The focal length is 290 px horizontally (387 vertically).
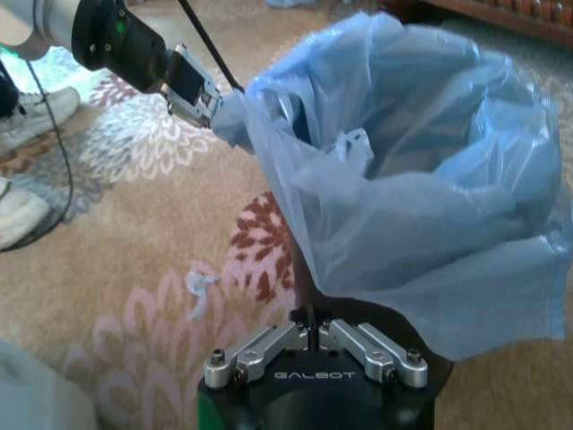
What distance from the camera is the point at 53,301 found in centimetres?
52.3

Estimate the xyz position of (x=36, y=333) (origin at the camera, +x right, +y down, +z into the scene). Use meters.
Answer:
(-0.421, 0.149, 0.492)

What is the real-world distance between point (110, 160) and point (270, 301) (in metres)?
0.55

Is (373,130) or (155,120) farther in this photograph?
(155,120)

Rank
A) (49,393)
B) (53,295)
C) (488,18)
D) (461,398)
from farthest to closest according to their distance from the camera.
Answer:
1. (488,18)
2. (53,295)
3. (461,398)
4. (49,393)

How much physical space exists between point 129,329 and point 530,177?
0.52 m

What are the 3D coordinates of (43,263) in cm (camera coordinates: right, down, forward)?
(-48.0, 7.2, 57.9)

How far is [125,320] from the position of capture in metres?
0.48

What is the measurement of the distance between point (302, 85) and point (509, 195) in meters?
0.18

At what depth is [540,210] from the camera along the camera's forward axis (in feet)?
0.58

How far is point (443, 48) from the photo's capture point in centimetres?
28.0

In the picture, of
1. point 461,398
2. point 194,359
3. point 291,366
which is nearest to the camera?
point 291,366

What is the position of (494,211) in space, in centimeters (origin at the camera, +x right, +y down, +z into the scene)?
(12.3, -0.1, 17.0)

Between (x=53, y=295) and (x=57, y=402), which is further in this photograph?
(x=53, y=295)

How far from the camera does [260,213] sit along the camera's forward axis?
0.57m

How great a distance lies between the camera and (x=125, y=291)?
1.684 ft

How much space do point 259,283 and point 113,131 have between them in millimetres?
611

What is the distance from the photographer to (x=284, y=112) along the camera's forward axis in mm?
251

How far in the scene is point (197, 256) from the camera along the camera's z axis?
53.4 centimetres

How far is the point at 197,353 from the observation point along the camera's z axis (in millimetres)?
434

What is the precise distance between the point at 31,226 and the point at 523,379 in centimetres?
88.3

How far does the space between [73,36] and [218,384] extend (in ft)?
0.92

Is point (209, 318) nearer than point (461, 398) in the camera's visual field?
No
